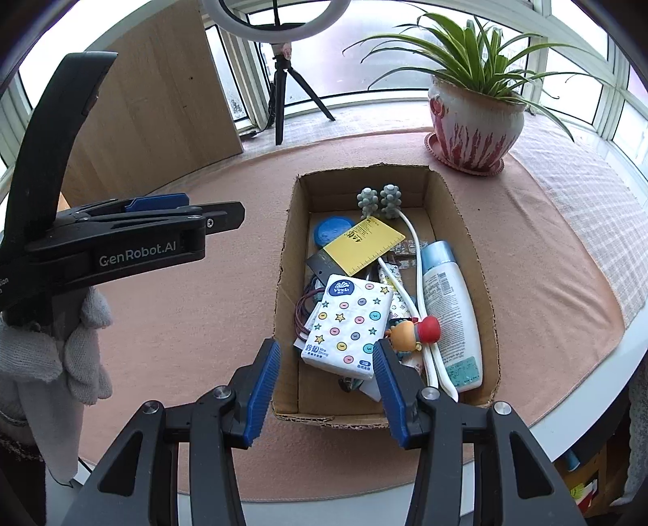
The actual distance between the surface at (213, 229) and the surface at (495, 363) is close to 0.218 m.
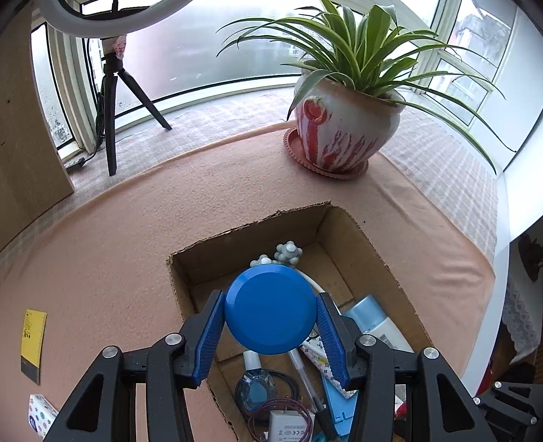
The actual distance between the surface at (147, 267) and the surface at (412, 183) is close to 0.456 m.
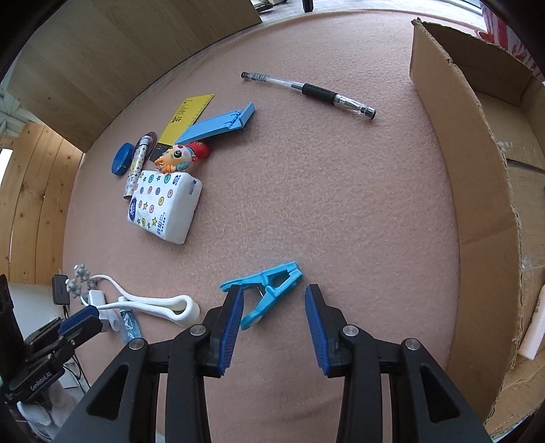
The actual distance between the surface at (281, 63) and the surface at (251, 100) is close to 0.060 m.
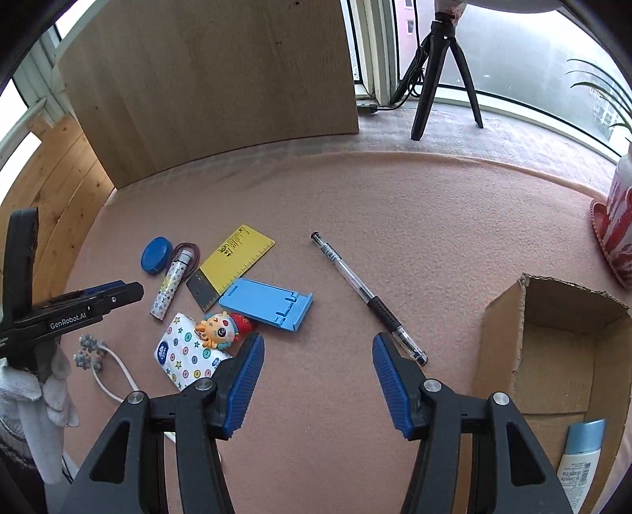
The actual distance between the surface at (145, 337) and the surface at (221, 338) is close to 0.129 m.
